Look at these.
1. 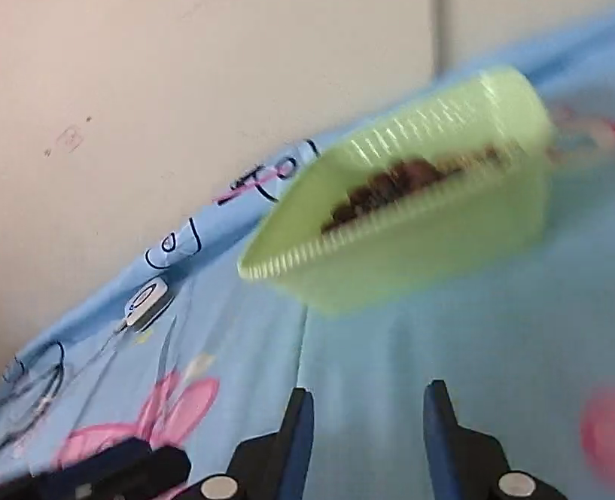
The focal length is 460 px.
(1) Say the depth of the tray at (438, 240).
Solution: 19.0 cm
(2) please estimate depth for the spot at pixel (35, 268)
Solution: 56.8 cm
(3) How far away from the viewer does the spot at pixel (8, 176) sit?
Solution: 50.3 cm
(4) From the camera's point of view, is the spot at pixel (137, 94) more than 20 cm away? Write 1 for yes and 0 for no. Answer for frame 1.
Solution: 1
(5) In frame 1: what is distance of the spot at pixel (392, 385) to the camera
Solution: 18.0 cm
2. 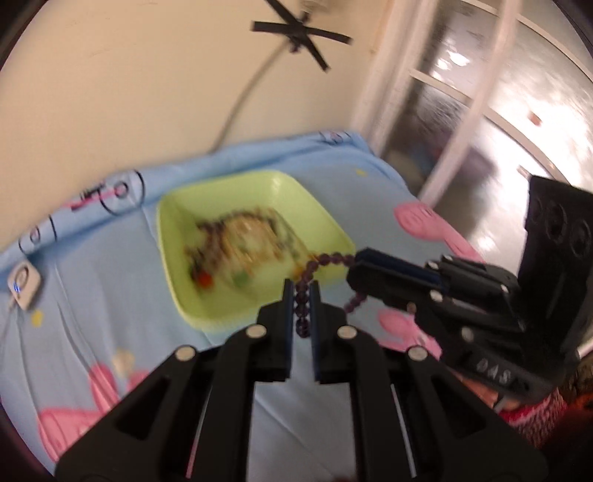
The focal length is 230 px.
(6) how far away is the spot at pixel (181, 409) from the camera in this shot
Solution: 4.3 cm
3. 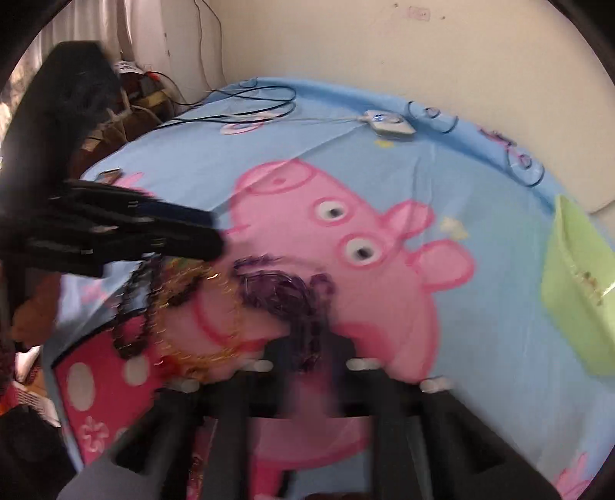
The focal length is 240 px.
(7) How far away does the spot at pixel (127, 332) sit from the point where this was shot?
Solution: 12.1 cm
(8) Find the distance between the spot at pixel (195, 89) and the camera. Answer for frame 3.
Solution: 47.8 cm
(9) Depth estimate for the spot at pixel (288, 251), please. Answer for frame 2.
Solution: 26.6 cm
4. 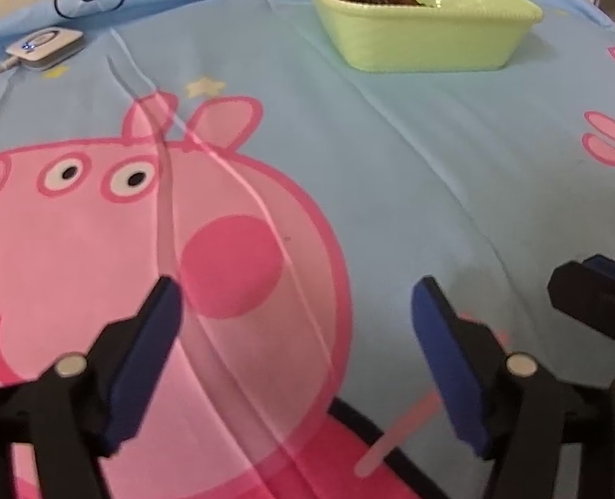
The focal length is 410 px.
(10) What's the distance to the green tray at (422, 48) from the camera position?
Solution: 23.3 cm
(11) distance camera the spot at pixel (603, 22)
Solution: 39.7 cm
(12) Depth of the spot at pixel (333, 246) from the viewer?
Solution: 16.1 cm
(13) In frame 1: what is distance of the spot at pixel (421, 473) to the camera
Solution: 13.7 cm
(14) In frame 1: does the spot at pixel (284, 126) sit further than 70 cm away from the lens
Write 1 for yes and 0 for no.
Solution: 0
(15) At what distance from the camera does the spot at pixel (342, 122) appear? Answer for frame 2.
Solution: 50.9 cm
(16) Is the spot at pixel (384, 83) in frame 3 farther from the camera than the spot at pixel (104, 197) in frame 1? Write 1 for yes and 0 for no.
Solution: 0
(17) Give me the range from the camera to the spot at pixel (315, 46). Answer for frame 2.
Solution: 30.5 cm
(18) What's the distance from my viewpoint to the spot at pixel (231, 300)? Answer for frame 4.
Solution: 14.5 cm
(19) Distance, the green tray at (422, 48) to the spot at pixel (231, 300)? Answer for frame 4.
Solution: 20.0 cm
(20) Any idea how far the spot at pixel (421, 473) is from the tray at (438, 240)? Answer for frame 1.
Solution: 9.7 cm
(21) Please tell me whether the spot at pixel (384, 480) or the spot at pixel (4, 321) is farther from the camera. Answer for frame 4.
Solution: The spot at pixel (4, 321)
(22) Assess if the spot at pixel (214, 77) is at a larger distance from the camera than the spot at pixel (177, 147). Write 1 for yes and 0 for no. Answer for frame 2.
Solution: 0
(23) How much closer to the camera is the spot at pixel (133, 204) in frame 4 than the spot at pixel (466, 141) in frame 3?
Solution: 6.8 cm
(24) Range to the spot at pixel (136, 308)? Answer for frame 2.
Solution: 17.7 cm
